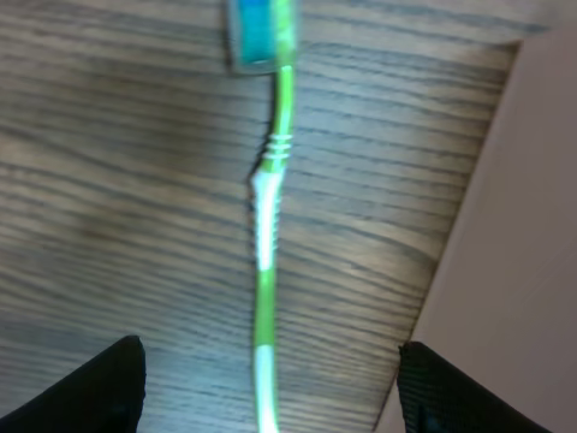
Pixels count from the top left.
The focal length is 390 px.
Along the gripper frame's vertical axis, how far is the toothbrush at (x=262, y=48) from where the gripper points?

7cm up

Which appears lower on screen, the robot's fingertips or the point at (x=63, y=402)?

the point at (x=63, y=402)

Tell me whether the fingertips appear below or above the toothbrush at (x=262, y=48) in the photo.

below

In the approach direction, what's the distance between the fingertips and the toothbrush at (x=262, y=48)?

approx. 8cm

